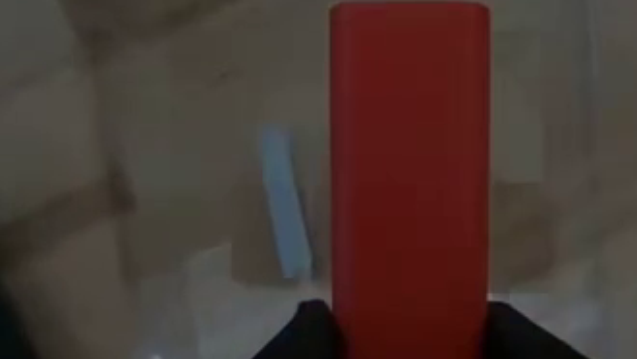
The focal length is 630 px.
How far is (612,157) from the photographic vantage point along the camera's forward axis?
18.2 cm

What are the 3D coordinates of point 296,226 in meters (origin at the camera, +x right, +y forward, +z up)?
(-0.007, 0.193, -0.015)

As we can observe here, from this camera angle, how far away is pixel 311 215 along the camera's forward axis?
0.630ft

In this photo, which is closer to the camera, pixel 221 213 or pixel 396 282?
pixel 396 282

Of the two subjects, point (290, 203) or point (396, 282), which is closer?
point (396, 282)

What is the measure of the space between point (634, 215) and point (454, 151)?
11.9cm

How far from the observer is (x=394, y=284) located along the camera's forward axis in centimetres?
9.2

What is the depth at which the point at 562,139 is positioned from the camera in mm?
183

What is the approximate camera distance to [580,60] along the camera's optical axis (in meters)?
0.181

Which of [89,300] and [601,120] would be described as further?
[89,300]

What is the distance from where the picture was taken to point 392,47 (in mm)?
92

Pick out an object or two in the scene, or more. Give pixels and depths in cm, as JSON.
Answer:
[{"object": "red bar", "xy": [410, 244], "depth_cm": 9.2}]

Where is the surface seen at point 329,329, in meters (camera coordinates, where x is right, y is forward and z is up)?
(0.002, 0.093, -0.023)

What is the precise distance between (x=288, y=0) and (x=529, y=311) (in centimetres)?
11.8

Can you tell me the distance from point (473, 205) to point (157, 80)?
0.131 metres

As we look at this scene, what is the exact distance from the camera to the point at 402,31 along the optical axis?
0.092 metres

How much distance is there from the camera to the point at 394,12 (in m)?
0.092

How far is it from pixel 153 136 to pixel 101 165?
19 mm
